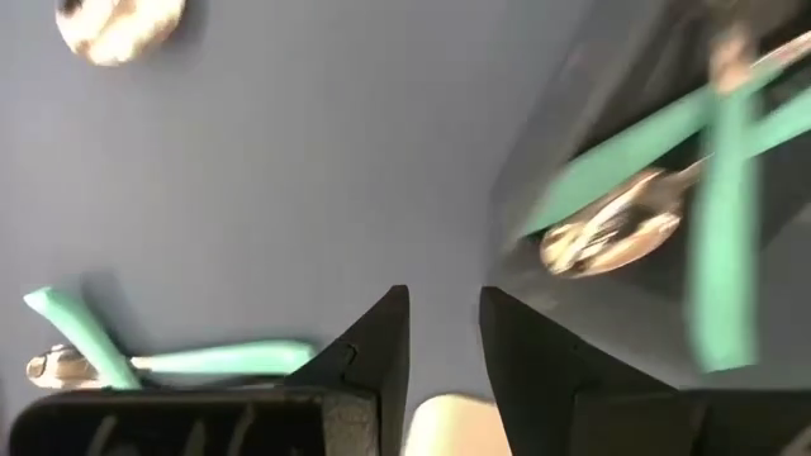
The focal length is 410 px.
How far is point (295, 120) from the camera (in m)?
0.190
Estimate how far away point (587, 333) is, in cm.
22.2
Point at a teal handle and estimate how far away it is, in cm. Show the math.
Position in the image: (63, 309)
Endpoints: (76, 347), (99, 324)
Apparent span = sqrt((99 - 76)**2 + (347 - 324)**2) = 33 px
Real span ~ 1.9 cm
Depth = focal length * real span / apparent span = 410 * 1.9 / 33 = 23.6 cm
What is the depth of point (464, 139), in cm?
18.4
